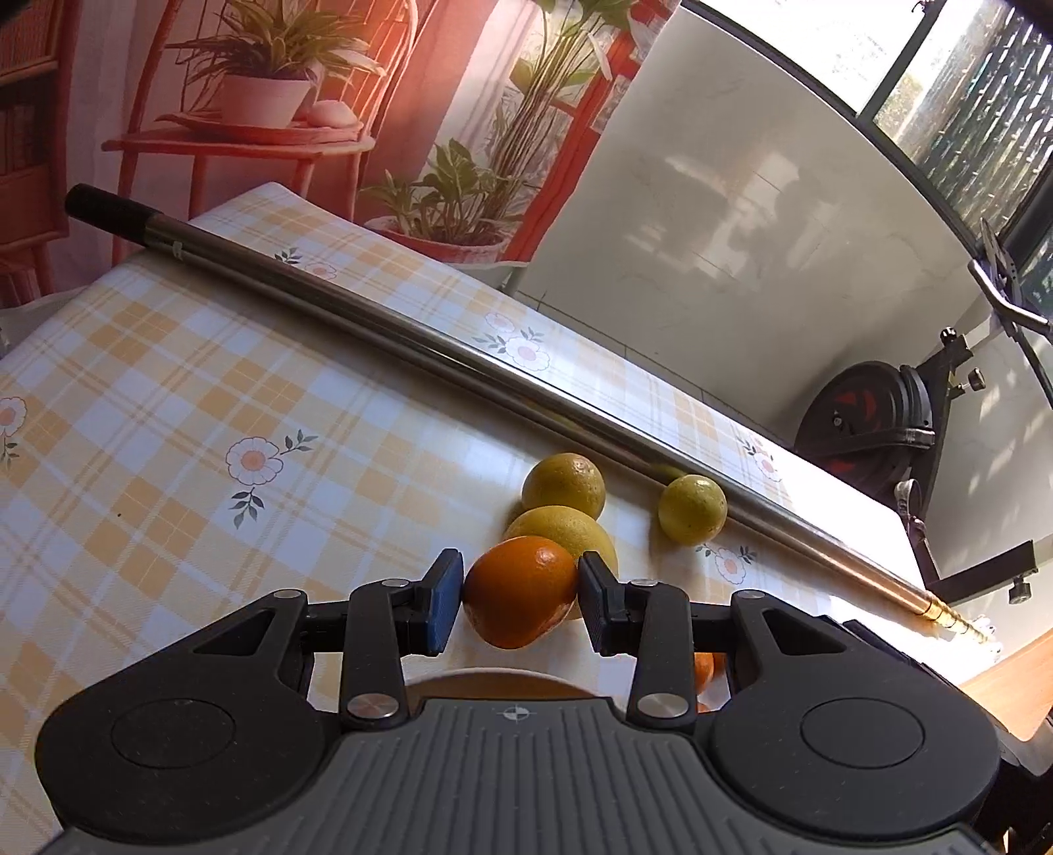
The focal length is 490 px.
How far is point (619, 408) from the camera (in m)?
0.401
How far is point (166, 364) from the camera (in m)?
0.238
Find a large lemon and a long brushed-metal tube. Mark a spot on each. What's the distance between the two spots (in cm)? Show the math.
Large lemon: pixel (561, 523), depth ~ 22.3 cm
Long brushed-metal tube: pixel (370, 321), depth ~ 30.8 cm
Offset across the image ~ 16.5 cm
Depth offset = 30.8 - 22.3 = 8.5 cm
Straight-line distance = sqrt(offset across the image**2 + depth offset**2) = sqrt(16.5**2 + 8.5**2) = 18.6 cm
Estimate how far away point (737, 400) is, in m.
1.535
